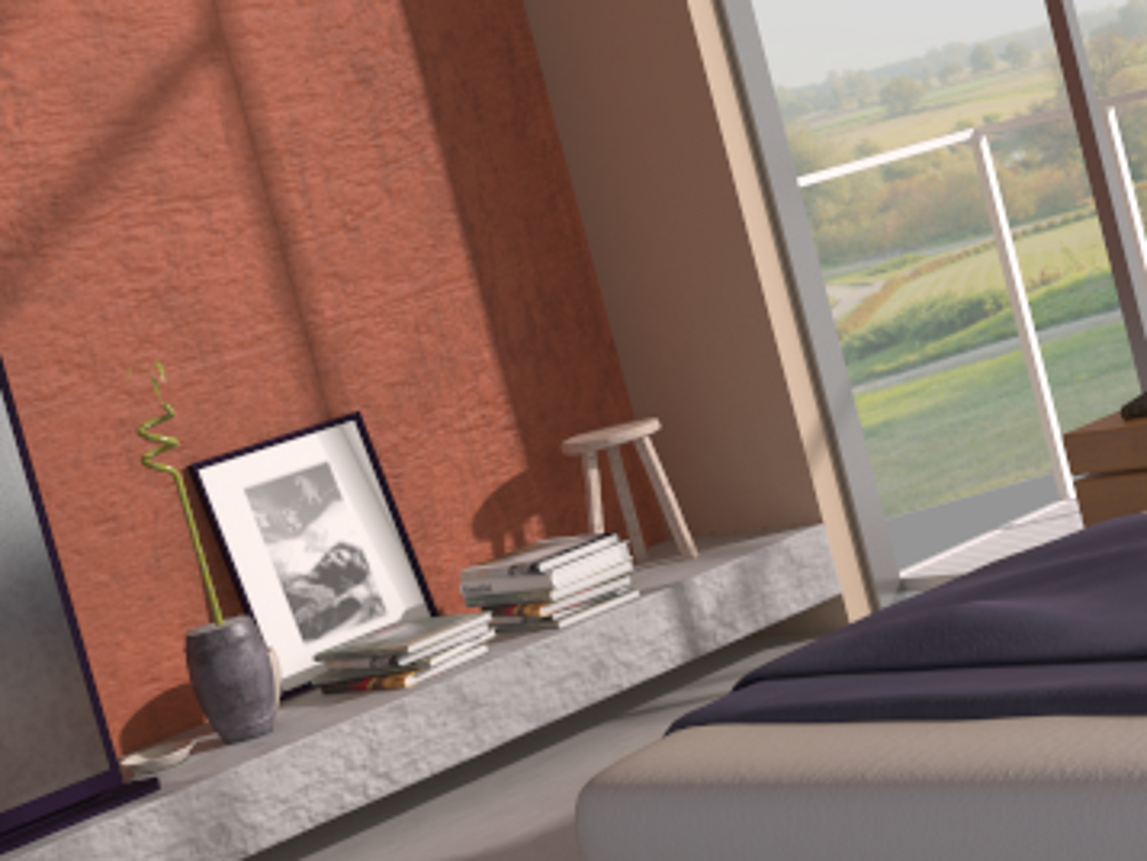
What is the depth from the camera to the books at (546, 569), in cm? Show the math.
Edges: (463, 601), (628, 546)
Real size parallel to the image plane ≈ 39.4 cm
Apparent size = √((628 − 463)² + (601 − 546)²) = 174 px
Focal length ≈ 2850 px
Distance from the camera = focal length × real size / apparent size = 2850 × 39.4 / 174 = 645.3 cm
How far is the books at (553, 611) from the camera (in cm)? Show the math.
Edges: (493, 627), (637, 590)
Real size parallel to the image plane ≈ 33.8 cm
Apparent size = √((637 − 493)² + (627 − 590)²) = 149 px
Distance from the camera = focal length × real size / apparent size = 2850 × 33.8 / 149 = 646.5 cm
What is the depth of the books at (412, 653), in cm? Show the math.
Edges: (311, 682), (491, 625)
Real size parallel to the image plane ≈ 41.1 cm
Apparent size = √((491 − 311)² + (682 − 625)²) = 189 px
Distance from the camera = focal length × real size / apparent size = 2850 × 41.1 / 189 = 619.8 cm
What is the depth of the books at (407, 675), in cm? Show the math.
Edges: (322, 694), (489, 654)
Real size parallel to the image plane ≈ 37.4 cm
Apparent size = √((489 − 322)² + (694 − 654)²) = 172 px
Distance from the camera = focal length × real size / apparent size = 2850 × 37.4 / 172 = 619.7 cm
